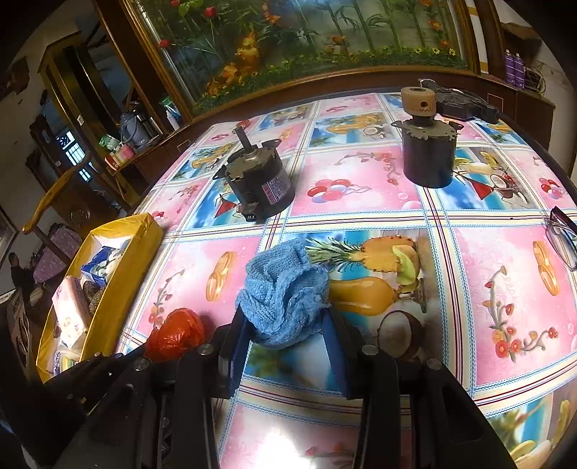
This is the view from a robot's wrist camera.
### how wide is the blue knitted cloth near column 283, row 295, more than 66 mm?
No

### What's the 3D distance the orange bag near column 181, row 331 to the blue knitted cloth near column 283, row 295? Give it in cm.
approx 8.9 cm

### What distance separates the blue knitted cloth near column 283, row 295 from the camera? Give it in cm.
Approximately 10.3 cm.

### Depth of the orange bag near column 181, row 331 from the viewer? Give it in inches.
Close to 5.4 in.

